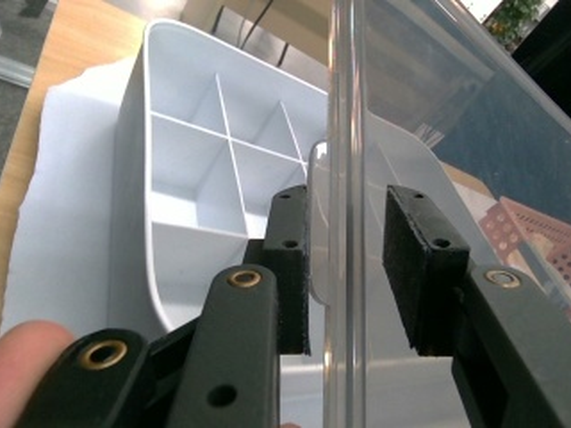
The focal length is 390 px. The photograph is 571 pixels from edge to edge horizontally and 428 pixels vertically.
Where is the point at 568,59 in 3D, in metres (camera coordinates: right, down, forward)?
(1.027, -0.561, 1.335)

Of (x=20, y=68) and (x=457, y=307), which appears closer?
(x=457, y=307)

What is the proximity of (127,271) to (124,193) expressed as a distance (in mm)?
54

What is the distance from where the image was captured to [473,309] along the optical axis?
0.220ft

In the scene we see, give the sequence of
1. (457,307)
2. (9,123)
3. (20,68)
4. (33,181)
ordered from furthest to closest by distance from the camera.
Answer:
(20,68), (9,123), (33,181), (457,307)

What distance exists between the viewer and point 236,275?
7.4 centimetres

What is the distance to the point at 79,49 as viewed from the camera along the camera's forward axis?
0.343 m

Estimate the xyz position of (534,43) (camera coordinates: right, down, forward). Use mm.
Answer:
(953, -653, 1416)

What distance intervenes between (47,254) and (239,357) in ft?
0.618

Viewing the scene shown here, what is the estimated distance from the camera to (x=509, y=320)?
0.193 ft

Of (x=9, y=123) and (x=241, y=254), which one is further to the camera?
(x=9, y=123)

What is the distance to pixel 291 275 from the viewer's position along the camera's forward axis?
0.260 feet

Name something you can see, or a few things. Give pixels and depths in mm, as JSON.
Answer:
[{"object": "box", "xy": [198, 134], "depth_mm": 245}]

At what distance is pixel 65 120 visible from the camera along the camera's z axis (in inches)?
10.32

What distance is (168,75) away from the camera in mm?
285

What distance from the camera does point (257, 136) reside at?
0.350 metres

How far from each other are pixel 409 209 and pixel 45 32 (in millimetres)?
1539

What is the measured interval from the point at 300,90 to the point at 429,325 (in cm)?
28.5
